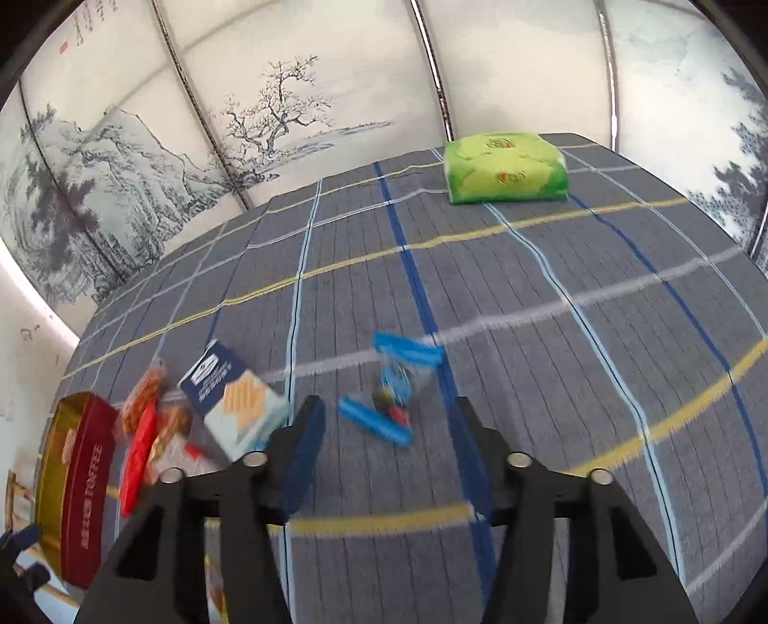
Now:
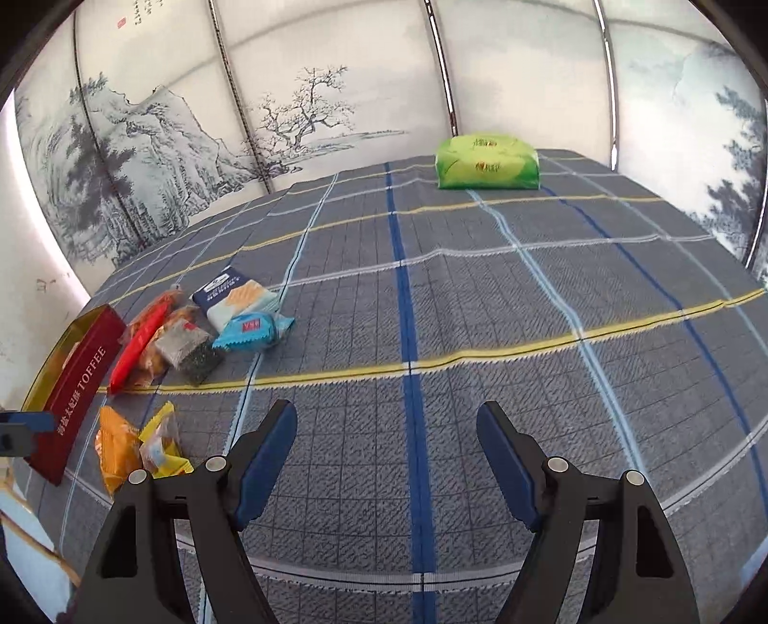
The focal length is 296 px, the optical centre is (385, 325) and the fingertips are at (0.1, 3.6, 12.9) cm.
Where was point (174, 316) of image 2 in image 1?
[167, 416]
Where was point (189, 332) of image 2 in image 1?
[192, 462]
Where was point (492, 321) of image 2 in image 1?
[559, 434]
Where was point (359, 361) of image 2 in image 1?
[414, 505]
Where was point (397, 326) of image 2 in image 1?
[452, 451]
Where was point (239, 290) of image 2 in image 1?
[236, 389]
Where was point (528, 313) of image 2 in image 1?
[595, 412]
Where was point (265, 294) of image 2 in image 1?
[270, 399]
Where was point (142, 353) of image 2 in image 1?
[144, 473]
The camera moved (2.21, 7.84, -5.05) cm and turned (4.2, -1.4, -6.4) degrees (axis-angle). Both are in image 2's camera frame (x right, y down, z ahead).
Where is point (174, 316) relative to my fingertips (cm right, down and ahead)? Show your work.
Same point in image 1: (167, 416)
Lens distortion: too large to triangulate
Depth by eye ≈ 23.1 cm
Right of the camera ≈ -20.2 cm
Down from the camera ≈ -0.9 cm
From the fingertips = (right, down, depth) - fingertips = (-20.2, -0.9, 23.1) - (0.1, 3.6, 12.9) = (-20.3, -4.5, 10.2) cm
Between the fingers? no
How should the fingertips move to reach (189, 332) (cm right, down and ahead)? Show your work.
Same point in image 1: (192, 462)
Lens distortion: too large to triangulate
Depth by eye ≈ 19.1 cm
Right of the camera ≈ -15.1 cm
Down from the camera ≈ 0.5 cm
From the fingertips = (right, down, depth) - fingertips = (-15.1, 0.5, 19.1) - (0.1, 3.6, 12.9) = (-15.2, -3.1, 6.2) cm
Between the fingers? no
